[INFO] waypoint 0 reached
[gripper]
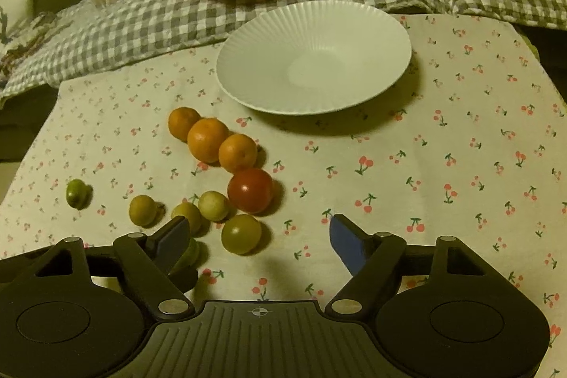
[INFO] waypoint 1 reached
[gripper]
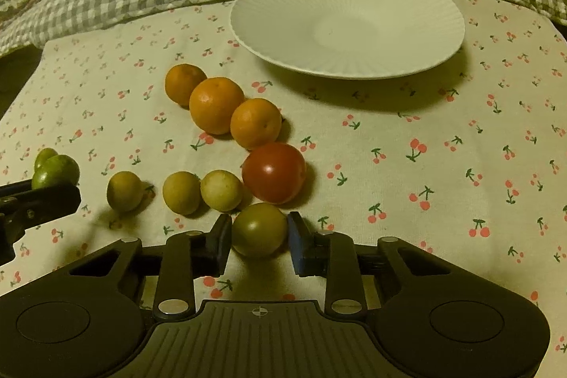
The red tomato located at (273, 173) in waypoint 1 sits 165 mm from the camera.
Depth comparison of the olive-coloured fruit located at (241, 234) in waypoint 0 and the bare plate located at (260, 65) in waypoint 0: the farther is the bare plate.
